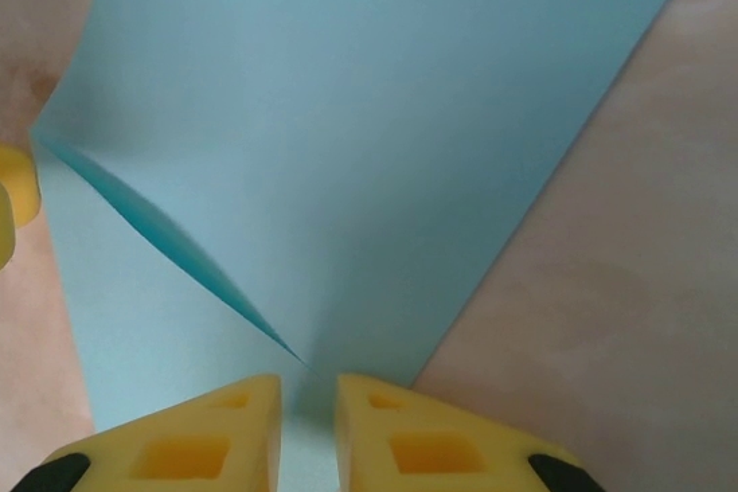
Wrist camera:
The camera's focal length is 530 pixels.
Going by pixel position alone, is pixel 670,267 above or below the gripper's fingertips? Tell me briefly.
In the picture, pixel 670,267 is above the gripper's fingertips.
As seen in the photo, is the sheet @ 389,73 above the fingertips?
Yes.
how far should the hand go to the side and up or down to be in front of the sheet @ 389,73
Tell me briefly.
Approximately 1.3cm right and 5.4cm up.
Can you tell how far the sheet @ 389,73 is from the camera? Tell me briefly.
About 8.6cm.
